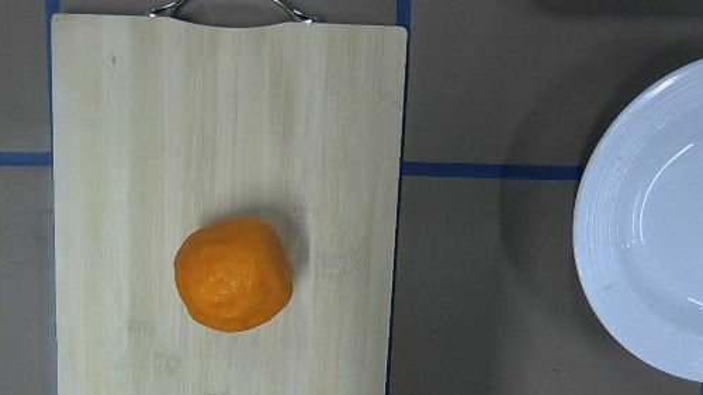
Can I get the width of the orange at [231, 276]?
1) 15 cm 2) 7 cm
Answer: 2
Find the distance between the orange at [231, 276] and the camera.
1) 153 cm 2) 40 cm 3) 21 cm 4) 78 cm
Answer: 2
